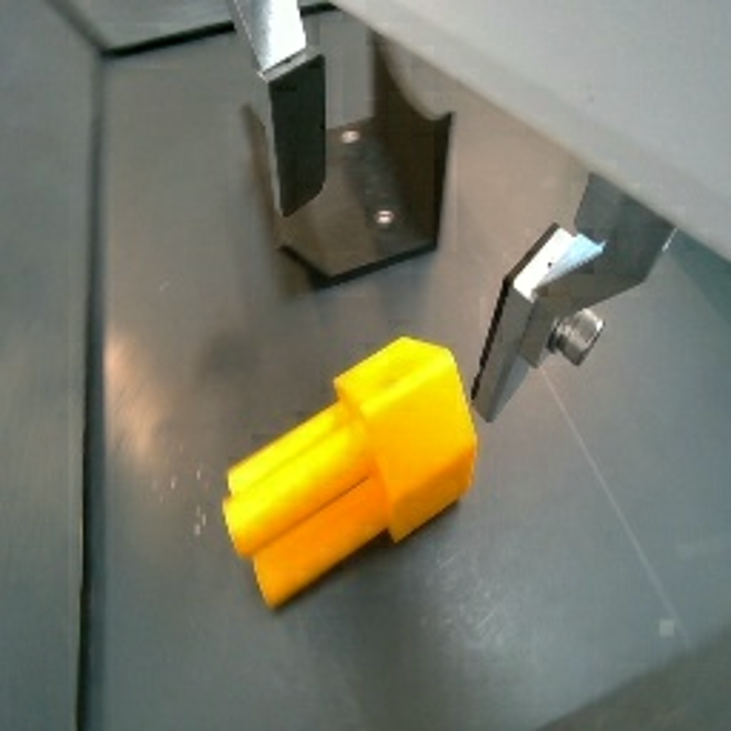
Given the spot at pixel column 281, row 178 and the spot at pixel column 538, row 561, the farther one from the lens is the spot at pixel column 538, row 561.
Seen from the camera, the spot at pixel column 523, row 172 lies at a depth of 33.8 cm.
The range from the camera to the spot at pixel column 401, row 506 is 18.3 cm.
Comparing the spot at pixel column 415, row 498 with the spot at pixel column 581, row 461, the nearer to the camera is the spot at pixel column 415, row 498.
